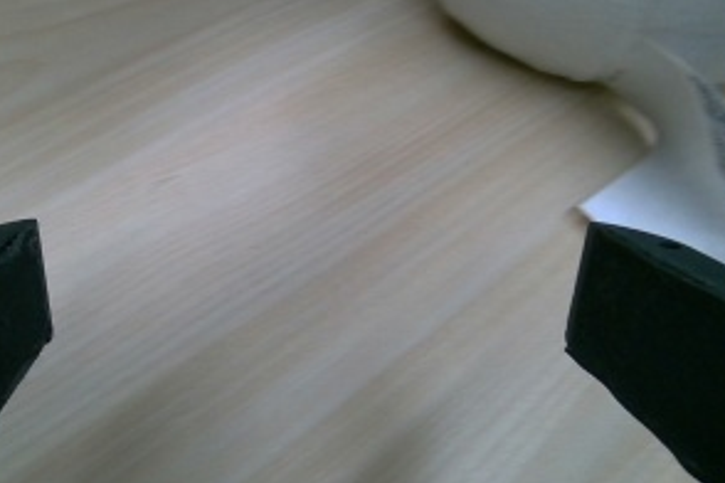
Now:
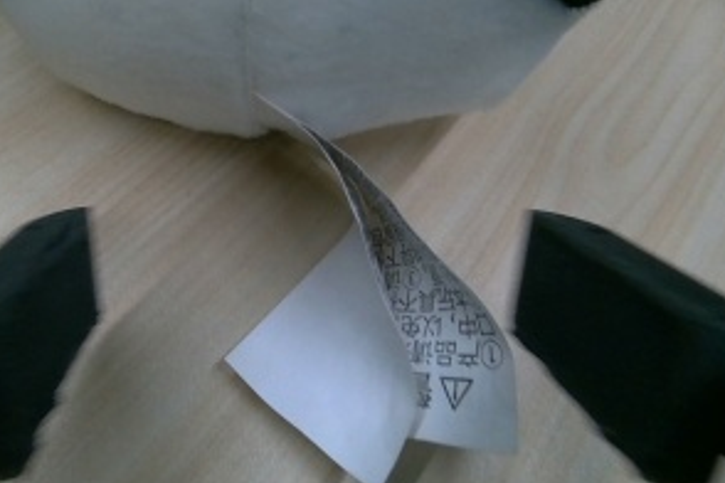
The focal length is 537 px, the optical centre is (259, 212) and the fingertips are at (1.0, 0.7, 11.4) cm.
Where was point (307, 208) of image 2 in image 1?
[615, 135]
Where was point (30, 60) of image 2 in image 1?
[419, 4]
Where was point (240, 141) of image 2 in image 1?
[567, 83]
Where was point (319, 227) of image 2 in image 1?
[626, 148]
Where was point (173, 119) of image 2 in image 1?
[534, 57]
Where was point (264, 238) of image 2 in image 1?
[588, 147]
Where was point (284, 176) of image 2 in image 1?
[597, 113]
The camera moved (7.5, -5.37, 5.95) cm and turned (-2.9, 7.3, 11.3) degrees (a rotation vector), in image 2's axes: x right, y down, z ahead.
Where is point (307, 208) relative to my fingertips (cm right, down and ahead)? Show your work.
Match in image 1: (615, 135)
Lens distortion: small
With the camera's turn undone = (615, 135) rotated by (2.9, -7.3, -11.3) degrees = (505, 55)
Parallax in x = 505 - 307 = 198 px
Pixels from centre = 505 - 259 = 246 px
Depth = (focal length * move right - pixels from centre * move ahead) / parallax = (537 * 7.5 - 246 * 5.95) / 198 = (4027.5 - 1463.7) / 198 = 2563.8 / 198 = 12.9 cm
Right of the camera = (x - centre x) * depth / focal length = (307 - 259) * 12.9 / 537 = 1.2 cm
Down from the camera = (y - centre y) * depth / focal length = (208 - 212) * 12.9 / 537 = -0.1 cm
From the fingertips = (right, down, depth) - fingertips = (1.2, -0.1, 12.9) - (1.0, 0.7, 11.4) = (0.2, -0.8, 1.5) cm
Between the fingers? no
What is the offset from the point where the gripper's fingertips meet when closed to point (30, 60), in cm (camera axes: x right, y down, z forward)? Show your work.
Match in image 1: (419, 4)
Lens distortion: small
With the camera's turn undone = (419, 4) rotated by (2.9, -7.3, -11.3) degrees = (304, -43)
Parallax in x = 304 - 30 = 274 px
Pixels from centre = 304 - 259 = 45 px
Depth = (focal length * move right - pixels from centre * move ahead) / parallax = (537 * 7.5 - 45 * 5.95) / 274 = (4027.5 - 267.75) / 274 = 3759.75 / 274 = 13.7 cm
Right of the camera = (x - centre x) * depth / focal length = (30 - 259) * 13.7 / 537 = -5.8 cm
Down from the camera = (y - centre y) * depth / focal length = (60 - 212) * 13.7 / 537 = -3.9 cm
From the fingertips = (right, down, depth) - fingertips = (-5.8, -3.9, 13.7) - (1.0, 0.7, 11.4) = (-6.8, -4.6, 2.3) cm
Between the fingers? no
